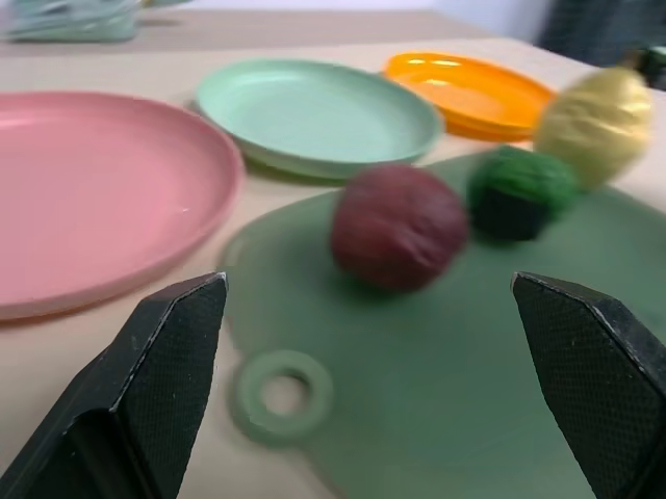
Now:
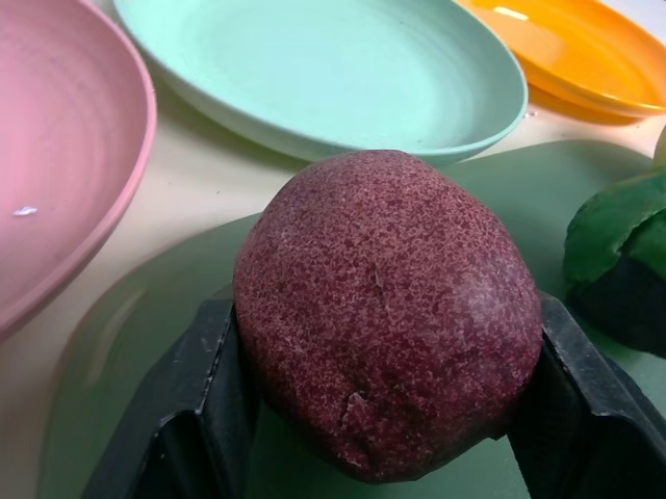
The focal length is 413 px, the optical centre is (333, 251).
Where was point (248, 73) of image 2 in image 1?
[272, 138]
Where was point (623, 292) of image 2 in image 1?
[492, 206]
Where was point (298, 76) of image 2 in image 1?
[301, 137]
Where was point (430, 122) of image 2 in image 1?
[386, 152]
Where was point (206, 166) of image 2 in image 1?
[262, 186]
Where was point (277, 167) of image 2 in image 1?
[300, 183]
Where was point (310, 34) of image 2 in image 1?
[303, 113]
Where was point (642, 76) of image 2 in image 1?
[533, 109]
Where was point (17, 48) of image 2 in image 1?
[151, 140]
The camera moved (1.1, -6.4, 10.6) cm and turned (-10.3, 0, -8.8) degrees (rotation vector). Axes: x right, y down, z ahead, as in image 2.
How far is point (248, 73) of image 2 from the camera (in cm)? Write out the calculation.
Match in image 1: (272, 138)
Lens distortion: small
Corrected for the turn = (272, 138) rotated by (10.3, 0, 8.8) degrees = (293, 45)
Parallax in x = 293 - 248 = 45 px
Pixels from centre = 293 - 333 = -40 px
Depth = (focal length · move right - pixels from centre · move ahead) / parallax = (413 · 1.1 - (-40) · 10.6) / 45 = (454.3 - (-424)) / 45 = 878.3 / 45 = 19.5 cm
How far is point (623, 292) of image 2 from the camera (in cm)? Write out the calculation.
Match in image 1: (492, 206)
Lens distortion: small
Corrected for the turn = (492, 206) rotated by (10.3, 0, 8.8) degrees = (508, 155)
Parallax in y = 155 - 292 = -137 px
Pixels from centre = 155 - 251 = -96 px
Depth = (focal length · move down - pixels from centre · move ahead) / parallax = (413 · (-6.4) - (-96) · 10.6) / (-137) = (-2643.2 - (-1017.6)) / (-137) = -1625.6 / (-137) = 11.9 cm
